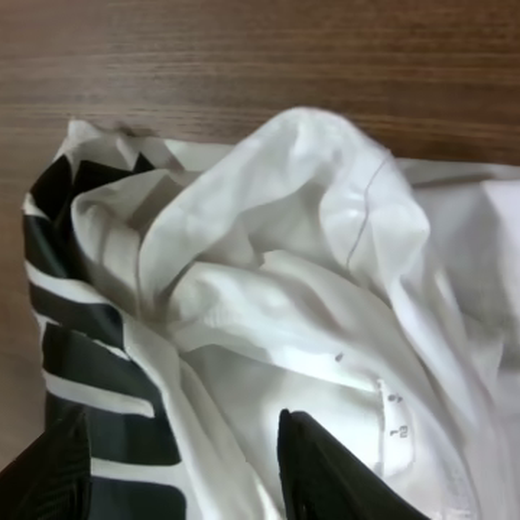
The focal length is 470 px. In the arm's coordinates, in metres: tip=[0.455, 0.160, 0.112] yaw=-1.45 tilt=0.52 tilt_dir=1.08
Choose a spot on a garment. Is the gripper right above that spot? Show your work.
Garment: at (262, 282)
Where the gripper would land: (290, 329)
Gap right in the picture ≈ -0.012 m
Gap up in the picture ≈ 0.016 m
Picture right, in the arm's axes = (cos(yaw), sin(yaw)) = (cos(-1.45), sin(-1.45)) = (0.121, -0.993)
Picture up, in the arm's axes = (-sin(yaw), cos(yaw)) = (0.993, 0.121)
Move = gap right × picture right + gap up × picture up = -0.012 × (0.121, -0.993) + 0.016 × (0.993, 0.121) = (0.014, 0.014) m
New position = tip + move = (0.455, 0.160) + (0.014, 0.014) = (0.469, 0.174) m
Length of the move = √(0.014² + 0.014²) = 0.01980 m
Lined up (within 0.02 m)? 0.01980 < 0.02, so yes
